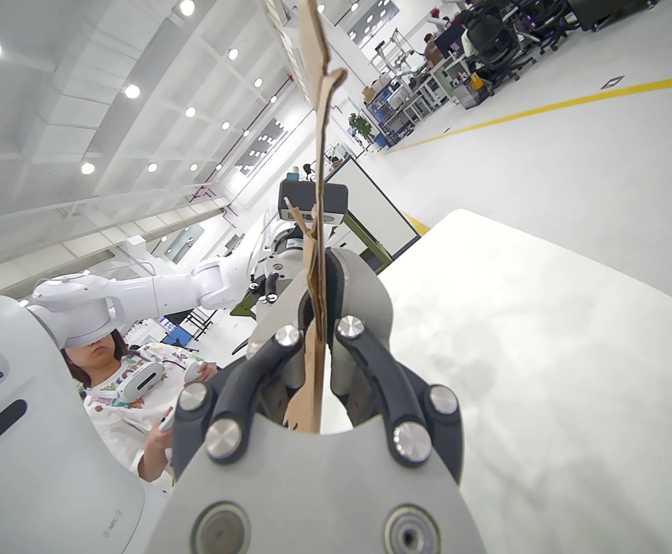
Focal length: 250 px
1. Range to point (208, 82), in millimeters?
4846
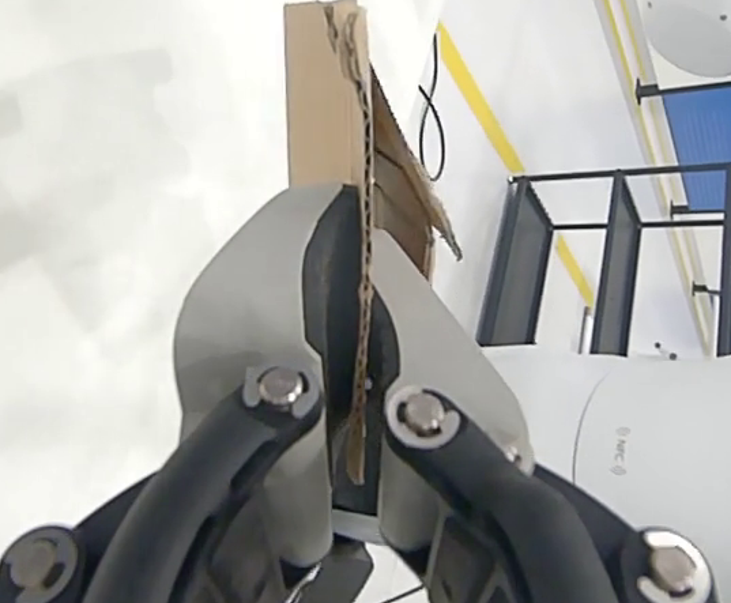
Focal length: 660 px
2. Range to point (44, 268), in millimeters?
315
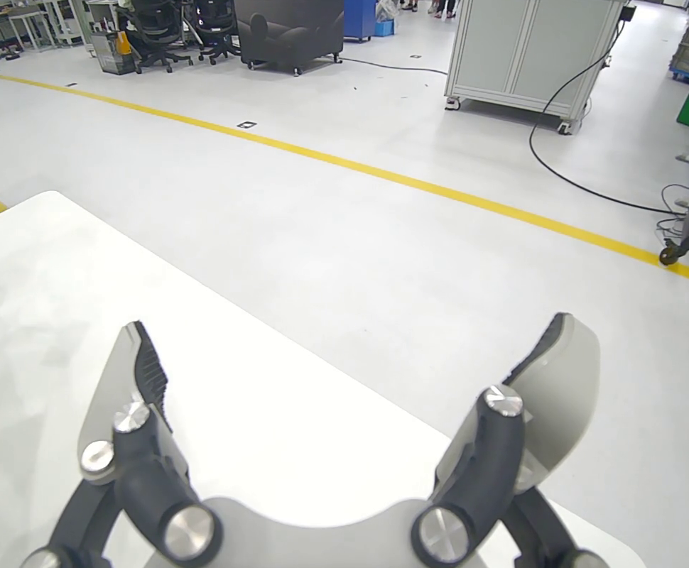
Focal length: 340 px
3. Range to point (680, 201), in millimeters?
1795
